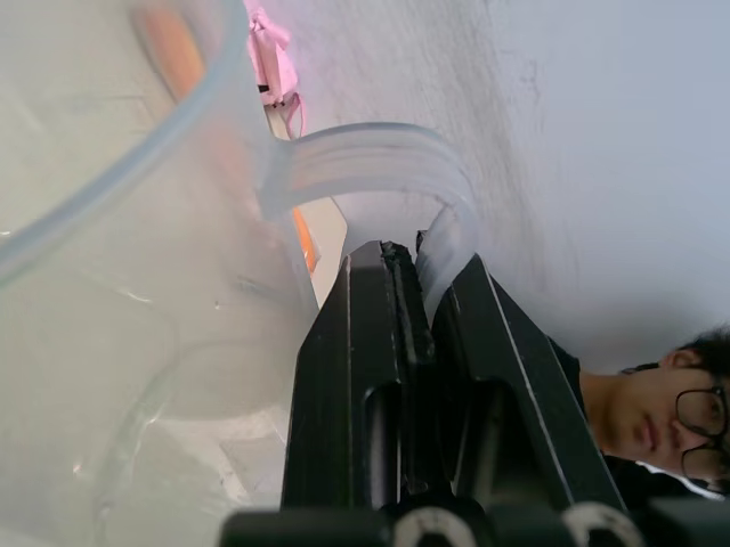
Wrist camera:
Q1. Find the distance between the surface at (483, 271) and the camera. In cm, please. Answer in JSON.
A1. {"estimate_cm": 7.0}

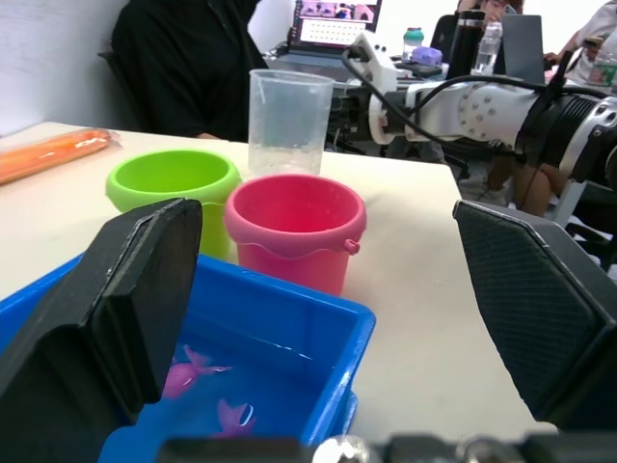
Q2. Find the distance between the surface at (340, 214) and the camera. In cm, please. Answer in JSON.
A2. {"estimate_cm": 32.9}

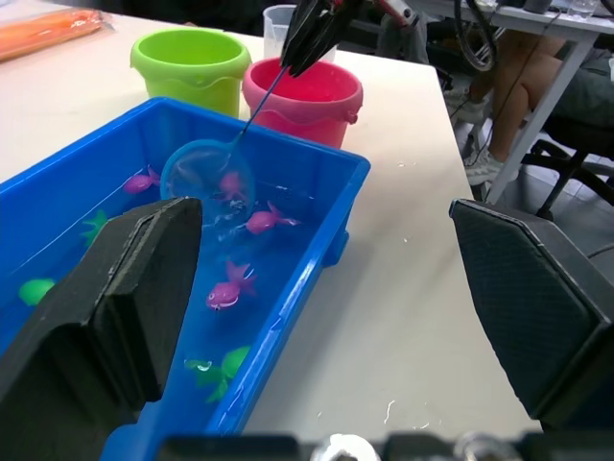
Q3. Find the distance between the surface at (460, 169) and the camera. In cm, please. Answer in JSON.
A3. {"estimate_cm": 42.5}

